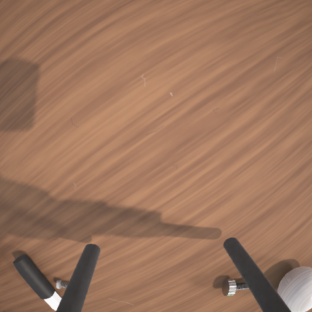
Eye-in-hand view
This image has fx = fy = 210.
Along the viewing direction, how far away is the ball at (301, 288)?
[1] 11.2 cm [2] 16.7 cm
[1] 11.2 cm
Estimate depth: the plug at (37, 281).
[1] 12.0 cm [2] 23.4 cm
[1] 12.0 cm
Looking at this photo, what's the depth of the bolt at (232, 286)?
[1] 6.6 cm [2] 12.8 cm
[2] 12.8 cm
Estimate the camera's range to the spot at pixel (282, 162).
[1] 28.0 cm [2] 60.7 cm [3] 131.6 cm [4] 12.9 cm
[4] 12.9 cm
